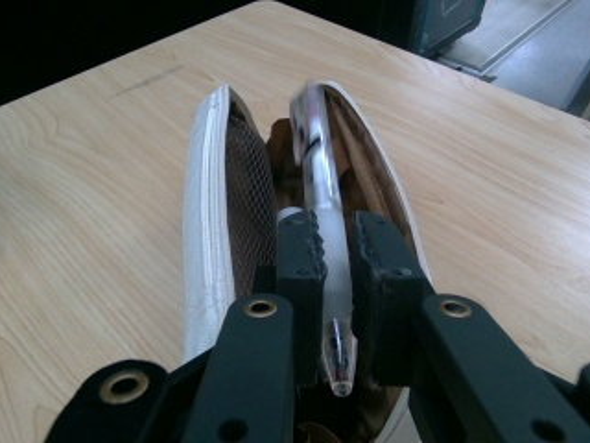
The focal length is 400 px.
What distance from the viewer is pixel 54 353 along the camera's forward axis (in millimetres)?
240

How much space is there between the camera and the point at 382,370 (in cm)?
7.8

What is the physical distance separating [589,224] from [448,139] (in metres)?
0.129

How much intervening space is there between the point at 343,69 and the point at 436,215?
0.221 metres

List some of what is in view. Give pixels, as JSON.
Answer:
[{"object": "pen", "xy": [321, 194]}]

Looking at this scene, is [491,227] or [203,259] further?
[491,227]

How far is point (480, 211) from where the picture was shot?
0.996 ft

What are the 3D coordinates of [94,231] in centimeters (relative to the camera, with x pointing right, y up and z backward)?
(-14.9, -0.8, -30.0)

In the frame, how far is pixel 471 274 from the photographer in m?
0.268

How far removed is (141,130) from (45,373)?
0.228 m

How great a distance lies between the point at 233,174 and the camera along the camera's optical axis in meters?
0.233

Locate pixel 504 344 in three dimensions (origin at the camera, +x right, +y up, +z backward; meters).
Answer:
(0.032, -0.019, -0.061)

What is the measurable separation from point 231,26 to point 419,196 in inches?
14.06

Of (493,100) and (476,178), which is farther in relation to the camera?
(493,100)

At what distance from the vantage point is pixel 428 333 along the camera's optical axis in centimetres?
6.7

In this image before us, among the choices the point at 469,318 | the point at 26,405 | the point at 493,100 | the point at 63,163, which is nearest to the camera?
the point at 469,318

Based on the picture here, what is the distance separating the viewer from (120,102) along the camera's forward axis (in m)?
0.409

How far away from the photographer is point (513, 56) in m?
1.719
